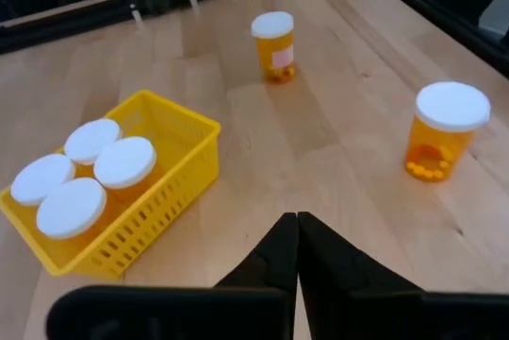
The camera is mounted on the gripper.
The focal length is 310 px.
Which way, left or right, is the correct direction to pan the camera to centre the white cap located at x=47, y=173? left
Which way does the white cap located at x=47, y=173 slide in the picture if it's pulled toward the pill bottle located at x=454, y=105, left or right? right
